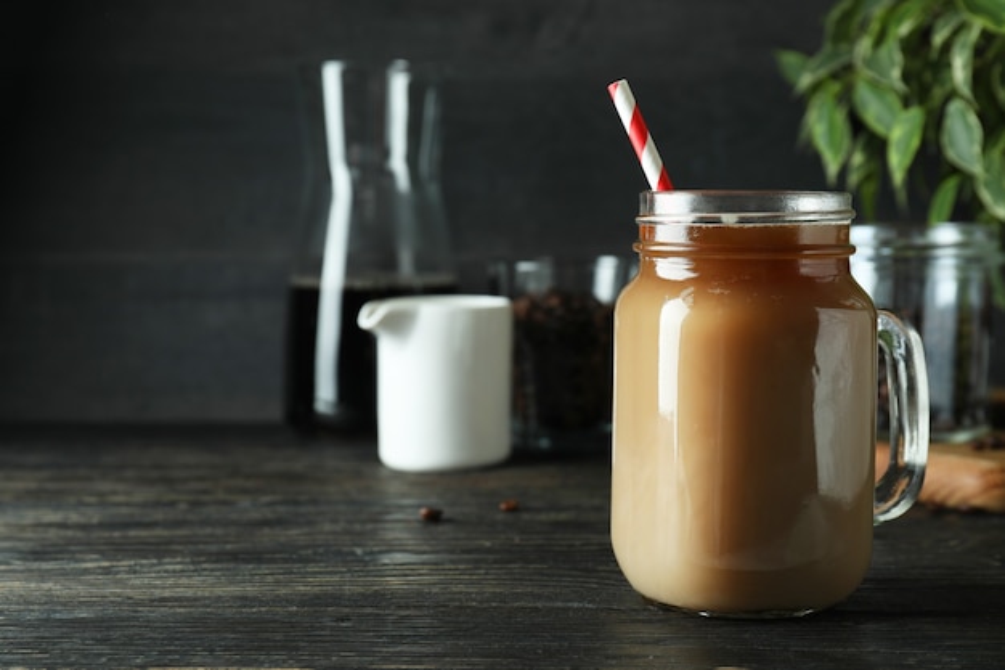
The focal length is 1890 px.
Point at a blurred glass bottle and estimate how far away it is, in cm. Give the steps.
Position in the image: (362, 230)
Opposite edges: (329, 426), (390, 63)
Span in the image = √((390 - 329)² + (426 - 63)²) = 368 px
Actual span ≈ 17.2 cm
Depth = focal length · actual span / span in the image = 1890 · 17.2 / 368 = 88.3 cm
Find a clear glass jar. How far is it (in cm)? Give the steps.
Position in the image: (753, 407)
Opposite edges: (750, 192), (756, 616)
Span in the image = √((756 - 750)² + (616 - 192)²) = 424 px
Actual span ≈ 12.8 cm
Depth = focal length · actual span / span in the image = 1890 · 12.8 / 424 = 57.1 cm
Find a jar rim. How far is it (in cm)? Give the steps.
Position in the image: (744, 206)
Opposite edges: (639, 206), (853, 209)
Span in the image = √((853 - 639)² + (209 - 206)²) = 214 px
Actual span ≈ 6.4 cm
Depth = focal length · actual span / span in the image = 1890 · 6.4 / 214 = 56.5 cm
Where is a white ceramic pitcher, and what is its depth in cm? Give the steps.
Position in the image: (442, 379)
Opposite edges: (437, 296), (447, 469)
Span in the image = √((447 - 437)² + (469 - 296)²) = 173 px
Actual span ≈ 7.5 cm
Depth = focal length · actual span / span in the image = 1890 · 7.5 / 173 = 81.9 cm
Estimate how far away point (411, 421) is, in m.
0.813
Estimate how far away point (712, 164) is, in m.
0.965
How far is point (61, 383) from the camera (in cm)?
99.0
